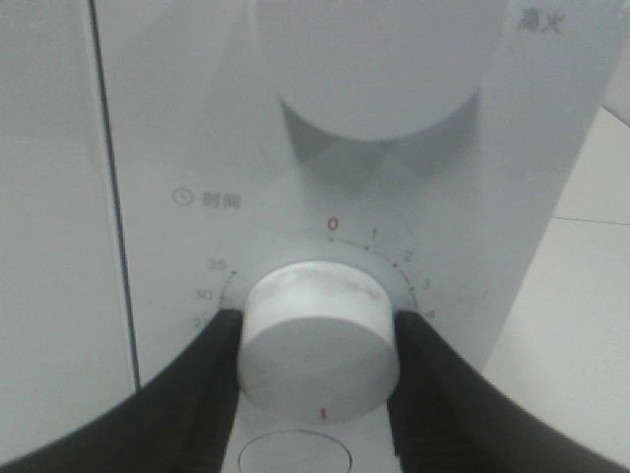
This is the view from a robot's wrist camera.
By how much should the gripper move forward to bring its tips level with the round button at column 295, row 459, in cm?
About 1.6 centimetres.

